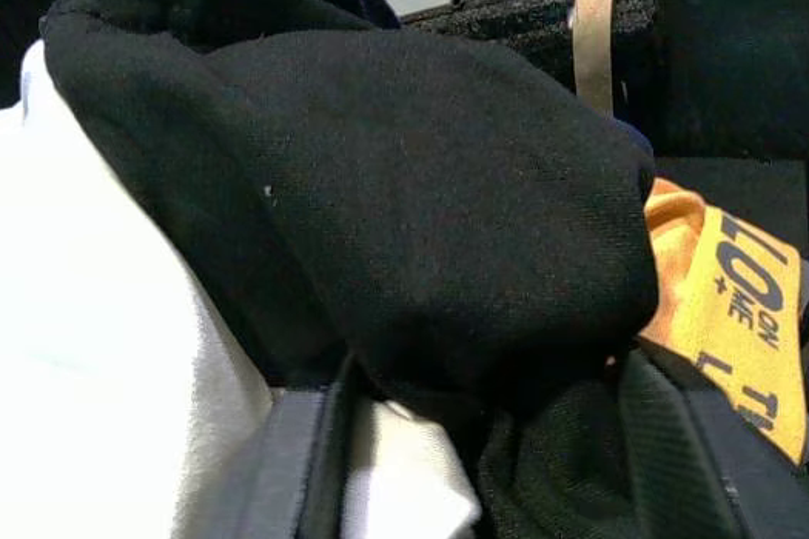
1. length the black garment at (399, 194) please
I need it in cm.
It's 9.8 cm long.
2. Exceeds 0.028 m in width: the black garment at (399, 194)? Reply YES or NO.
YES
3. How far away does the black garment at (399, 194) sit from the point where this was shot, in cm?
I'd say 8.8 cm.
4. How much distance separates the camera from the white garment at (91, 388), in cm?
The white garment at (91, 388) sits about 8.2 cm away.
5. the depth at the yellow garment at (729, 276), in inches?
Somewhere near 6.1 in.
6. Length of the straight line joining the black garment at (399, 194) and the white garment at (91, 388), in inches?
Roughly 1.9 in in a straight line.
